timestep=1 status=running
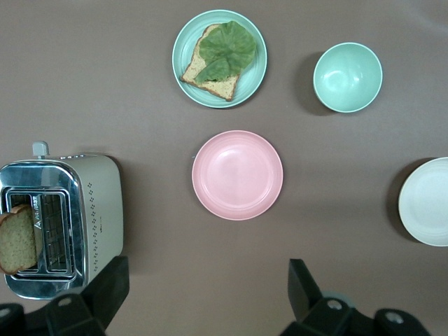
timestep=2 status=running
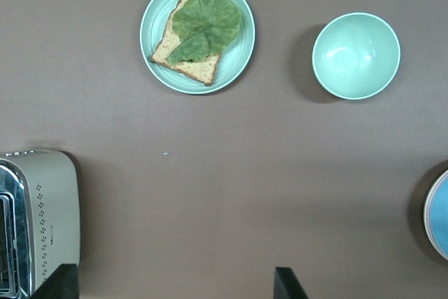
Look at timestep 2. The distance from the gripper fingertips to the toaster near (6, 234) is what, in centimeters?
~41.0 cm

